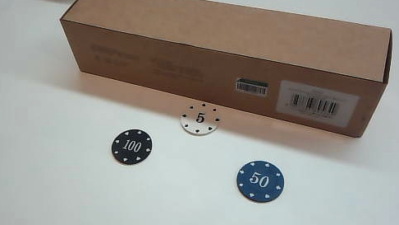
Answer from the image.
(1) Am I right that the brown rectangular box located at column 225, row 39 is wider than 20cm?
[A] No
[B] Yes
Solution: A
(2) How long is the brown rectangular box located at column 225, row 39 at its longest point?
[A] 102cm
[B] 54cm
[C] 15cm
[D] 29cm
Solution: D
